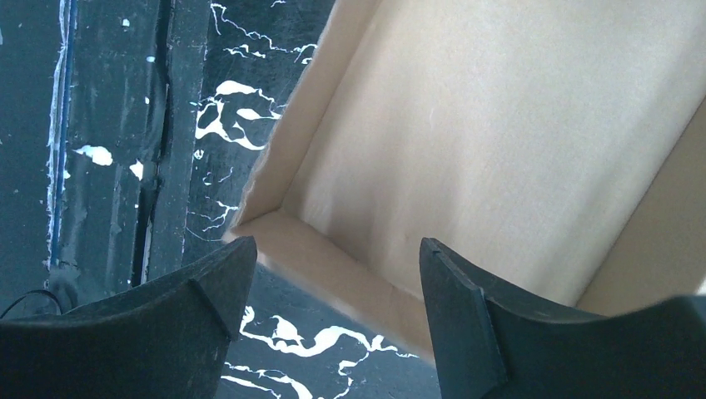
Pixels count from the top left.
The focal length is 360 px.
Is the fingertip distance to the box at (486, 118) shorter than 7 cm? Yes or no?
No.
